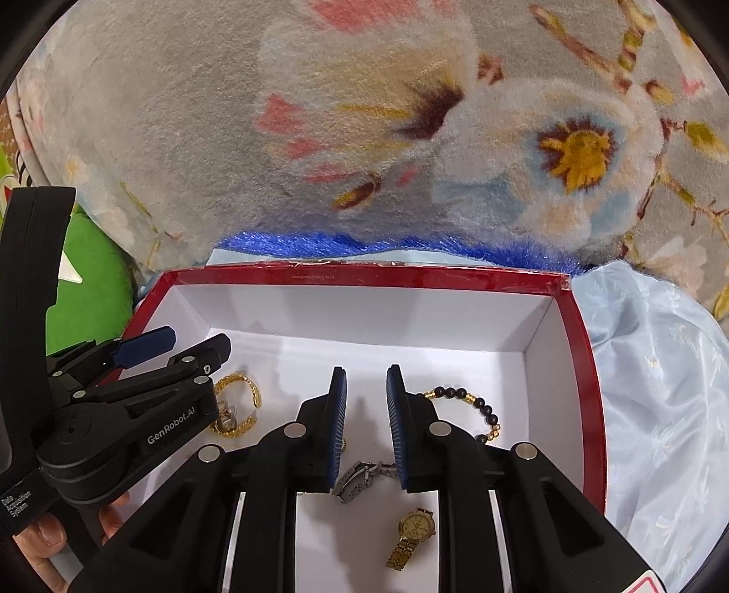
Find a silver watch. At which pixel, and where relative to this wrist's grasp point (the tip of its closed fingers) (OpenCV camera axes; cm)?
[360,479], offset (-0.5, 8.0, 3.5)

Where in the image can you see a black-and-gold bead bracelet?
[476,403]

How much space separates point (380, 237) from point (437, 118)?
140 mm

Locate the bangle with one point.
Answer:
[237,406]

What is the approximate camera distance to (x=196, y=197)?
26.2cm

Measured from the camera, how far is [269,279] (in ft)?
0.643

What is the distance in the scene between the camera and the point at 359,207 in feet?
0.830

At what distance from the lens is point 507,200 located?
211 mm

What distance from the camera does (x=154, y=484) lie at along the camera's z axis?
16.7 centimetres

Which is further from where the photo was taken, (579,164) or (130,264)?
(130,264)

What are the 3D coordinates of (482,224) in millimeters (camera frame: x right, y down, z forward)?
(110, -78, 244)

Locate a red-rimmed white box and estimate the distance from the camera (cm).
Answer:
[365,274], 17.5 cm

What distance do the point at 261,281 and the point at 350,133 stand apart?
5.18 inches

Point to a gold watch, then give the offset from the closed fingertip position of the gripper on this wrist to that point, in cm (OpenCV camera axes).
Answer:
[410, 534], offset (2.6, 10.1, -0.1)

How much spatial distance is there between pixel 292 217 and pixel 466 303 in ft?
0.661

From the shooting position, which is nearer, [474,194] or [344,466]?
[344,466]

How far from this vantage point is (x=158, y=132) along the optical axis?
0.609 ft

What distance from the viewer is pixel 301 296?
7.97 inches

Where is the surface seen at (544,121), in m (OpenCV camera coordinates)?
(0.127, -0.133, 0.139)

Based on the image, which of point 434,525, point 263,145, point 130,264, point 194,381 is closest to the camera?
point 194,381

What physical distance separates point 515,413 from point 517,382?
0.025 meters

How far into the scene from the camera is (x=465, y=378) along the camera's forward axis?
0.662ft
